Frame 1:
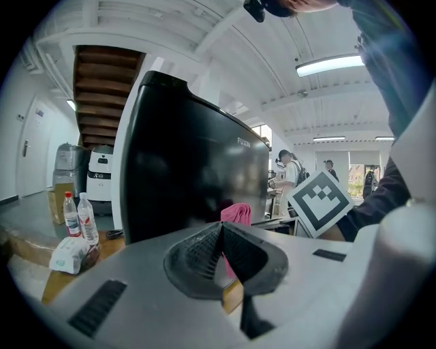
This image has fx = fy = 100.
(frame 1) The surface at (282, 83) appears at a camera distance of 1.4 m.
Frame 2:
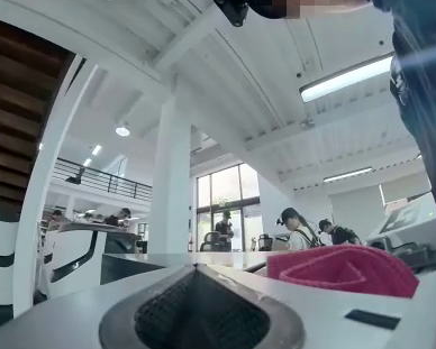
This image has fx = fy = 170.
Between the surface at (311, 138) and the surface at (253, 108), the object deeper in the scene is the surface at (311, 138).
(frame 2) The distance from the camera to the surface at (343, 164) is 3.6 m.
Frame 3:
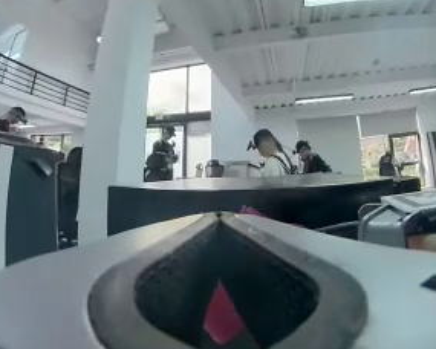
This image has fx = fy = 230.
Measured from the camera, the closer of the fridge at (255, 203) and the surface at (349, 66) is the fridge at (255, 203).
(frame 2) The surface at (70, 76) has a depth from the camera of 1.3 m.
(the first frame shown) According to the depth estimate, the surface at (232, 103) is 5.2 m from the camera.
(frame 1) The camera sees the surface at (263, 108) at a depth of 2.2 m.
